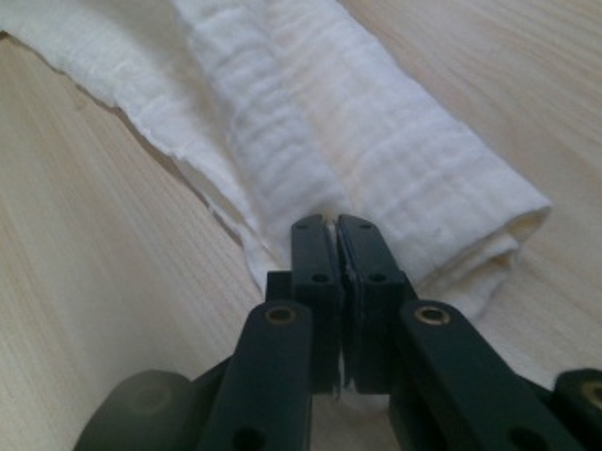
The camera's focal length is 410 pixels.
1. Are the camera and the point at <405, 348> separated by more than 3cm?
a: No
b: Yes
b: Yes
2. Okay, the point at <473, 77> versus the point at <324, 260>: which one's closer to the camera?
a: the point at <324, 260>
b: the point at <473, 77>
a: the point at <324, 260>
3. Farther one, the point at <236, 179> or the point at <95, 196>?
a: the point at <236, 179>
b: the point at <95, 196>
b: the point at <95, 196>
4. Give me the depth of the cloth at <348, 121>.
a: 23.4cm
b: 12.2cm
b: 12.2cm
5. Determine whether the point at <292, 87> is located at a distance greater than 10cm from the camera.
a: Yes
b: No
a: Yes
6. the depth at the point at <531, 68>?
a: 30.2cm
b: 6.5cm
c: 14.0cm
c: 14.0cm
